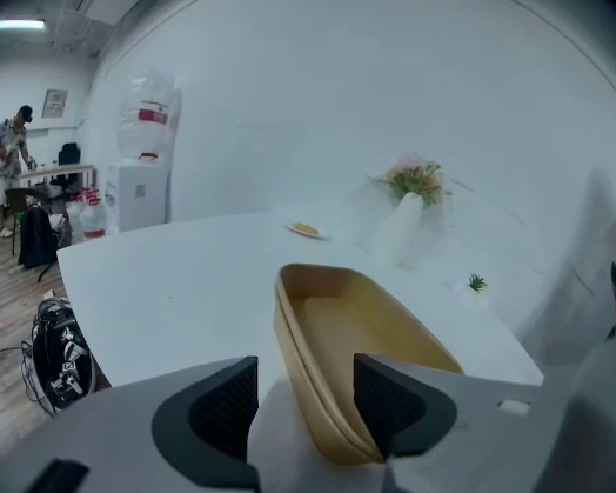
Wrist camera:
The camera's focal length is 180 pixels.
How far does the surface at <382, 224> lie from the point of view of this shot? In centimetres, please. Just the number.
55.0
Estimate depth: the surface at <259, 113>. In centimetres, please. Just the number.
60.8
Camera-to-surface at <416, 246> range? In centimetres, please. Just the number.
53.0
